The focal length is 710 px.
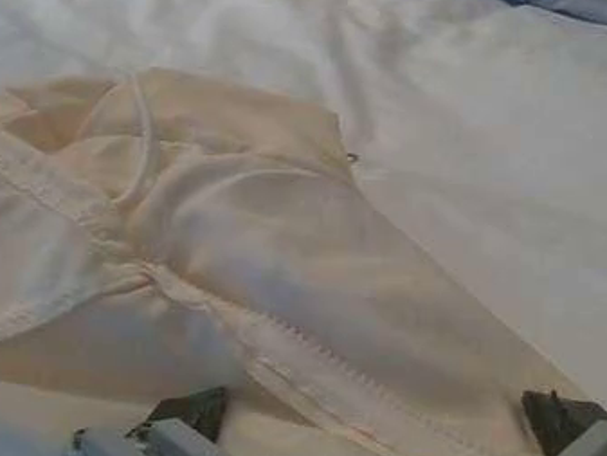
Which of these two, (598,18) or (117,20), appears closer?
(117,20)

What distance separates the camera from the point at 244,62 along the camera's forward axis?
1.769 ft

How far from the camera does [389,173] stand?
415 mm

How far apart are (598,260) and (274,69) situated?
0.953 ft

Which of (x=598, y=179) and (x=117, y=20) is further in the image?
(x=117, y=20)

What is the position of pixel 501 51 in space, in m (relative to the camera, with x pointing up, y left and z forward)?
(0.160, -0.180, 0.638)

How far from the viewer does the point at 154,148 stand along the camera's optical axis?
0.881 ft

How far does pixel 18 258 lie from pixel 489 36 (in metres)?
0.57

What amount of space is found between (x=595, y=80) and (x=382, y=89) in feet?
0.65

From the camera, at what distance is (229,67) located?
529 millimetres

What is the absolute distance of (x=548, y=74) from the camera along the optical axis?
0.59 m

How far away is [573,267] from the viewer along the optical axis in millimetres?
326

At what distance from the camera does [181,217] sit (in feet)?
0.75

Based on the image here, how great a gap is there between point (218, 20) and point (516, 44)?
0.904ft

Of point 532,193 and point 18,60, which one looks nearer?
point 532,193

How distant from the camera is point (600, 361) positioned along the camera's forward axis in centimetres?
26.4

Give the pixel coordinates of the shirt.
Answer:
(134, 222)

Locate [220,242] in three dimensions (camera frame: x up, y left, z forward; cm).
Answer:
(-0.5, 2.6, 22.3)
